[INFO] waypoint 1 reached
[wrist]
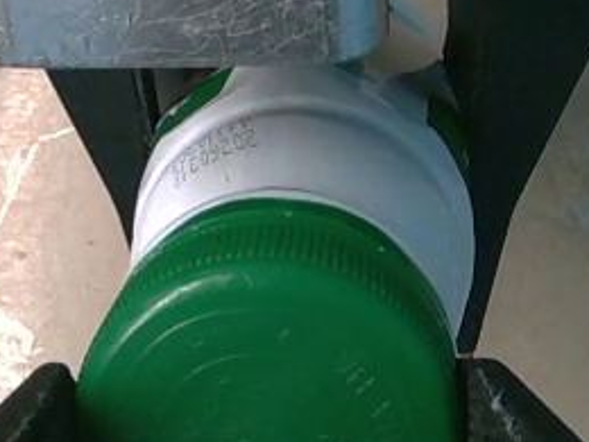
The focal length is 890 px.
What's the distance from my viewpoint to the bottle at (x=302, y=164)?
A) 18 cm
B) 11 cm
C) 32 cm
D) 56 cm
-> B
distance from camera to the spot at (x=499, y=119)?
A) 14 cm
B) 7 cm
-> A
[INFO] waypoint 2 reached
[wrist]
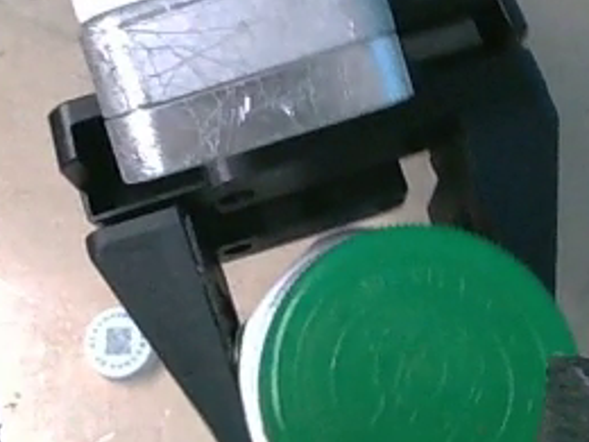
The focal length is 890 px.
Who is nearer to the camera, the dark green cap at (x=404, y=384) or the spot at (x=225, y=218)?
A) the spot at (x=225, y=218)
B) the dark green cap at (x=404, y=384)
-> B
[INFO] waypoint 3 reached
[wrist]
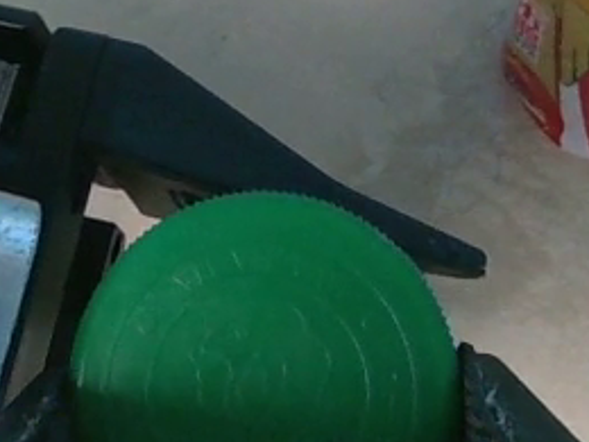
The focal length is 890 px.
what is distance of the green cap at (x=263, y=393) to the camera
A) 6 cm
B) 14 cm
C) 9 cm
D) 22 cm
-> C
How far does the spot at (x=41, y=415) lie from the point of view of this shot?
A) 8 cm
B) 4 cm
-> A
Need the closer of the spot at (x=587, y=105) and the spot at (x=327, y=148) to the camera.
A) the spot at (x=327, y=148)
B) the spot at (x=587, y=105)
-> B
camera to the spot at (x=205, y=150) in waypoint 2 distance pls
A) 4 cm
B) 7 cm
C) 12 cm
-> C
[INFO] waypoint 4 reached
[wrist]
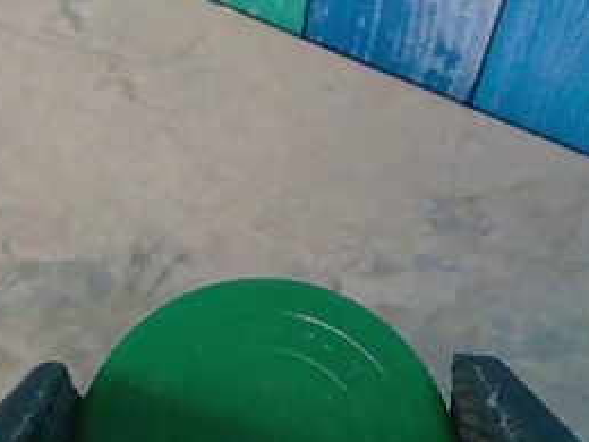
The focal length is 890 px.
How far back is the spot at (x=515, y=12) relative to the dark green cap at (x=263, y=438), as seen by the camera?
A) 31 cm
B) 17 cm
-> A
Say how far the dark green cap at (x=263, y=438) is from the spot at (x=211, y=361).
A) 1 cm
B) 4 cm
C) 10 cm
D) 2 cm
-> A
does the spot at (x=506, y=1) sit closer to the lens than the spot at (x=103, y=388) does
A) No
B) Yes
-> A
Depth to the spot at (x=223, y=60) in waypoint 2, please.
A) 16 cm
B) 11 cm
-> B
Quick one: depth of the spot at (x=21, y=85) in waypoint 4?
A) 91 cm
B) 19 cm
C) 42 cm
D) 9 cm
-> C
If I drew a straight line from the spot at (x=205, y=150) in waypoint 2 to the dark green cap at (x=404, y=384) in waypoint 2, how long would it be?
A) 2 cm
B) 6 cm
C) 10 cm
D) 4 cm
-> D
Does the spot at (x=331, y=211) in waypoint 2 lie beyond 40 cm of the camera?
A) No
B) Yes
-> A
